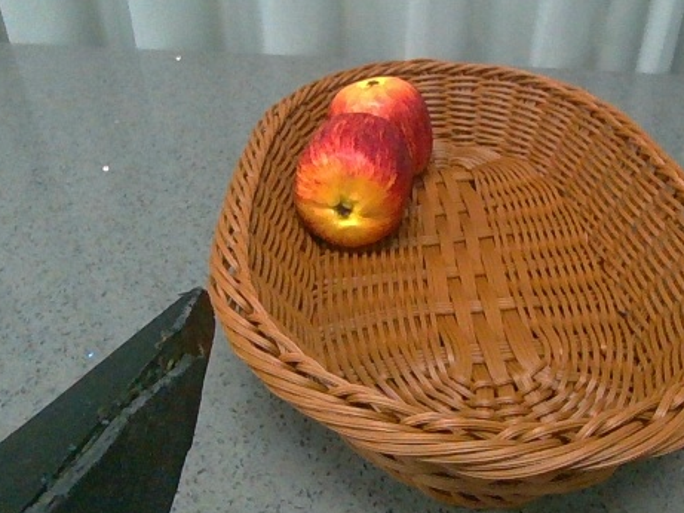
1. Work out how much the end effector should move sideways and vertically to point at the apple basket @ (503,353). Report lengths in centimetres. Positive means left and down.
-4.0, 13.9
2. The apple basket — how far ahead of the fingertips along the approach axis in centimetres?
11.7
